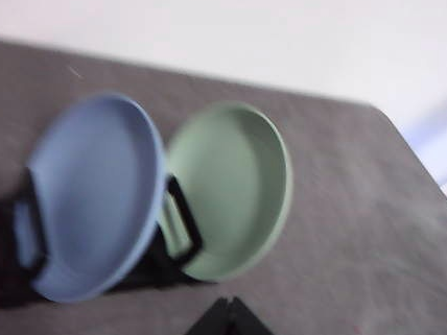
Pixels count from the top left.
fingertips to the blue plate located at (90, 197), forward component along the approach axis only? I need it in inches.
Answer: I'd say 13.4 inches.
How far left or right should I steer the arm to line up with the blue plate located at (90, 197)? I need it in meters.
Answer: About 0.137 meters to the left, I think.
